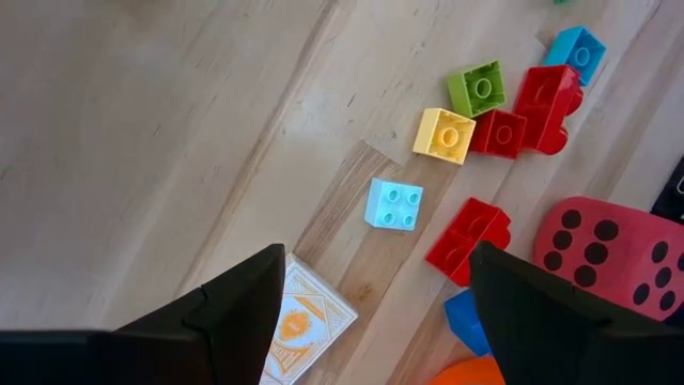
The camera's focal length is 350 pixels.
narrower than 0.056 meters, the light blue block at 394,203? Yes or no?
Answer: Yes.
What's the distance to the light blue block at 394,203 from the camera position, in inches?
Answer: About 9.4 inches.
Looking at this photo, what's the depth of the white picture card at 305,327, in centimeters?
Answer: About 23.5 centimeters.
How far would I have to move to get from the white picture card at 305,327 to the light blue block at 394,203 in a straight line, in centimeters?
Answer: About 10.4 centimeters.
